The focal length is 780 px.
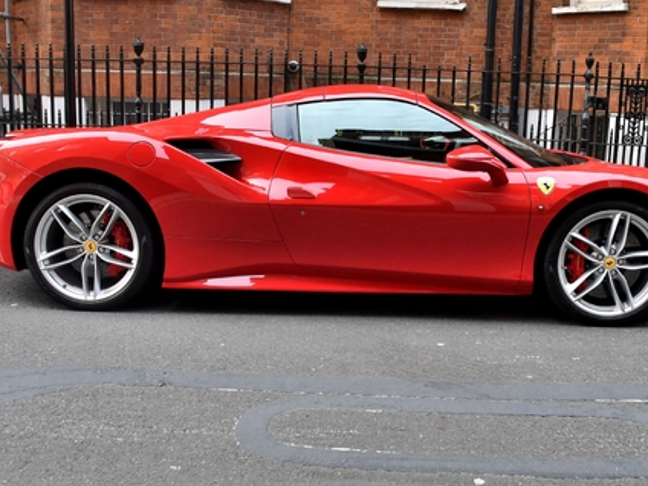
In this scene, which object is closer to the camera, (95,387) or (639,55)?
(95,387)

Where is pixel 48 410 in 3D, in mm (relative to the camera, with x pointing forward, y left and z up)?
(3322, 1138, -690)

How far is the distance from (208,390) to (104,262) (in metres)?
1.53

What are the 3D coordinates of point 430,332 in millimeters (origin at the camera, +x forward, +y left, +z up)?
(4406, -605, -507)

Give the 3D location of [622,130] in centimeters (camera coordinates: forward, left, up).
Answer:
(975, -385, 145)

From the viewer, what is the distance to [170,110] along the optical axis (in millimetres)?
9786

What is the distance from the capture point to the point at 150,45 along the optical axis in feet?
34.7

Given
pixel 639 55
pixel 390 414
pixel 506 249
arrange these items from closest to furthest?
1. pixel 390 414
2. pixel 506 249
3. pixel 639 55

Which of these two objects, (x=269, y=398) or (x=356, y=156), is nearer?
(x=269, y=398)

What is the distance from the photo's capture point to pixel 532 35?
36.7ft

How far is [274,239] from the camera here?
4517mm

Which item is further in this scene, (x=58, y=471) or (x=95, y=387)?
(x=95, y=387)

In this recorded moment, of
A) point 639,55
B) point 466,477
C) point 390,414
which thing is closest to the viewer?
point 466,477

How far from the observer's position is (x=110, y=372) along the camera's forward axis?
375 cm

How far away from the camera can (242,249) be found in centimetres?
456

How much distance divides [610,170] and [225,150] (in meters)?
2.29

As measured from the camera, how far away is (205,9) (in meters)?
10.4

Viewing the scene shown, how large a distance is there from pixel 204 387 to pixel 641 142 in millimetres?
7440

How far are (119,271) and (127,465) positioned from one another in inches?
83.4

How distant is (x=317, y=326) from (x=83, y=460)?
6.08ft

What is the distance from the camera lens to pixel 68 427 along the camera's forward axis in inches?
124

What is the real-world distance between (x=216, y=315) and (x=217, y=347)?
59 cm

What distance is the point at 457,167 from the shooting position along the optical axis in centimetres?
428
